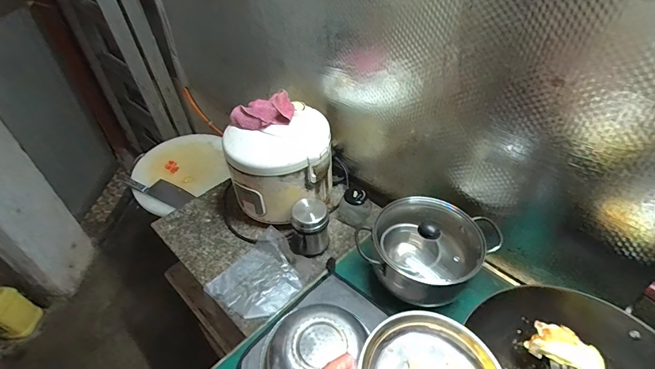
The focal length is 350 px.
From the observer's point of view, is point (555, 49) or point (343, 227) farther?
point (343, 227)

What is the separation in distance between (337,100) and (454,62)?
0.37m

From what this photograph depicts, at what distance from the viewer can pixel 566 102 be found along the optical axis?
0.56 metres

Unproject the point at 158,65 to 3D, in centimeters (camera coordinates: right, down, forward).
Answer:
(-77.7, -54.8, 162.7)

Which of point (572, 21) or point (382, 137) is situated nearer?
point (572, 21)

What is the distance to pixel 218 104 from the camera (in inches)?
58.68

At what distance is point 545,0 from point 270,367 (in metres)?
0.75

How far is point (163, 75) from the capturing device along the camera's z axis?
163.5 cm

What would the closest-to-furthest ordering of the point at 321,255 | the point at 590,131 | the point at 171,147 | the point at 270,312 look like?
1. the point at 590,131
2. the point at 270,312
3. the point at 321,255
4. the point at 171,147

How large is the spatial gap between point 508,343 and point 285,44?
902 mm

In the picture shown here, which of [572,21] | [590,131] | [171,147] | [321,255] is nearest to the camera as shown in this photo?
[572,21]

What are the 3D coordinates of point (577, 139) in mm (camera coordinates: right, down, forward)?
(403, -73, 570)

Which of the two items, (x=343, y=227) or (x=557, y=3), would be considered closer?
(x=557, y=3)

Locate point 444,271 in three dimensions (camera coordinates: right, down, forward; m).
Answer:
(0.252, 0.186, 0.761)

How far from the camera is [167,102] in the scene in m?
1.72

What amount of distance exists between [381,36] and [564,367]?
659 mm

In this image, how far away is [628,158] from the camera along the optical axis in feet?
1.75

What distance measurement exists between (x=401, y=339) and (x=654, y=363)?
38.7cm

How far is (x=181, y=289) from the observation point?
1.03 m

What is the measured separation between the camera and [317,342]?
614 millimetres

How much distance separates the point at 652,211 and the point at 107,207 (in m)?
2.23

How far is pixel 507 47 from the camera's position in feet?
1.87

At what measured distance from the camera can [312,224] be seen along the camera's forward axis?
79.0cm
